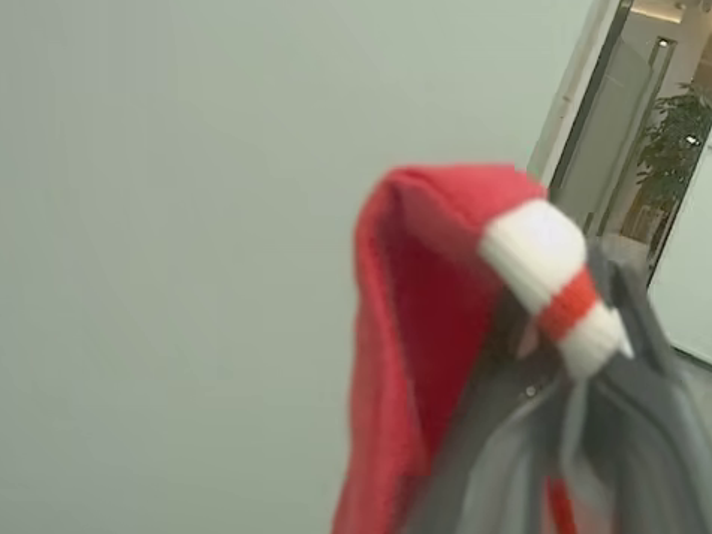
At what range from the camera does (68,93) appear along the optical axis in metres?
0.57

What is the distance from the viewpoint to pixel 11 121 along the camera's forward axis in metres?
0.56

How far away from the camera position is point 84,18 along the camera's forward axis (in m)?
0.56

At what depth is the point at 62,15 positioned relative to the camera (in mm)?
546
